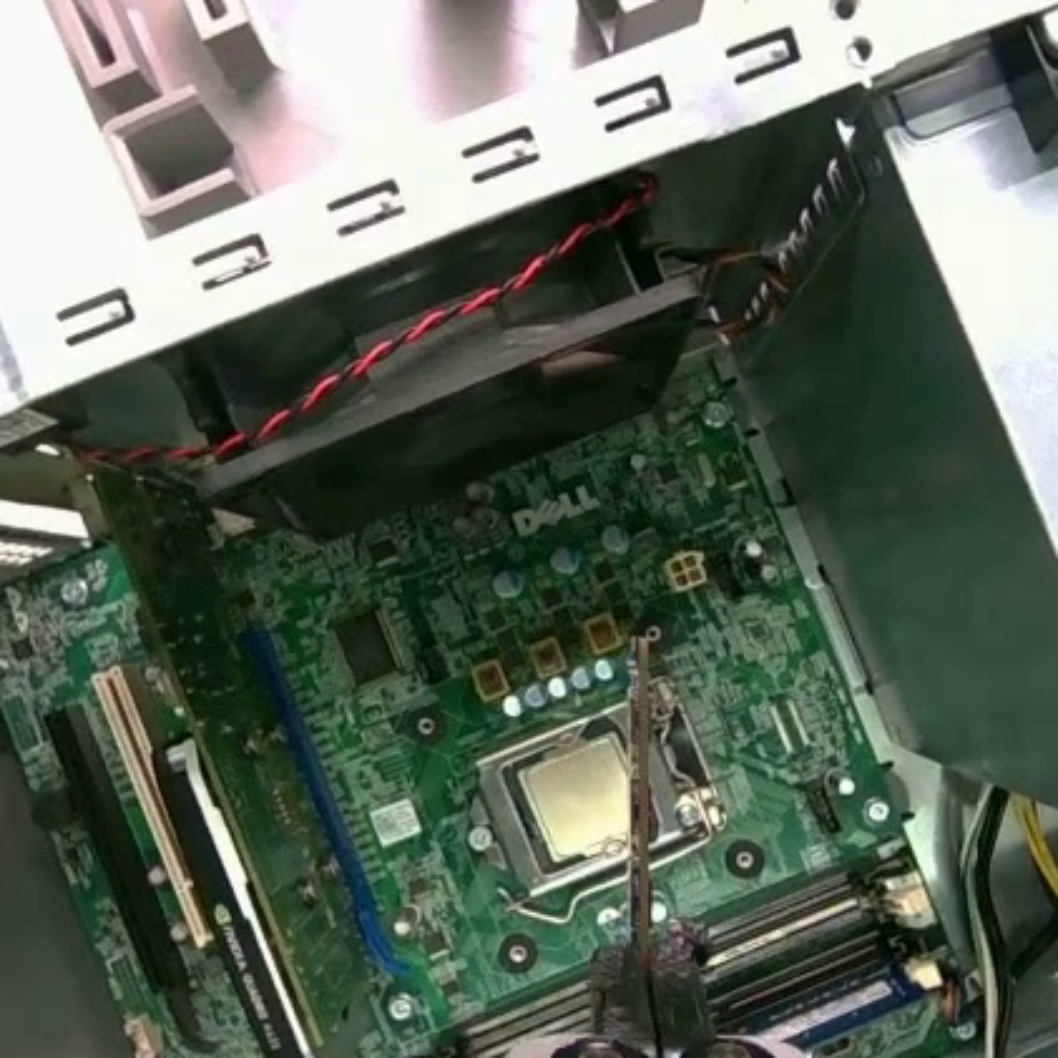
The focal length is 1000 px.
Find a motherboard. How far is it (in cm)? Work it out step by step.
Pixel: (330, 767)
Opposite edges: (58, 846), (854, 699)
Size in the image = sqrt((854 - 58)^2 + (846 - 699)^2) = 809 px
Actual size ≈ 24.8 cm
Distance from the camera = focal length * actual size / size in the image = 1000 * 24.8 / 809 = 30.7 cm
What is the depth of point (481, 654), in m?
0.305
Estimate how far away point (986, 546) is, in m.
0.192
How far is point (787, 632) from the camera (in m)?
0.308
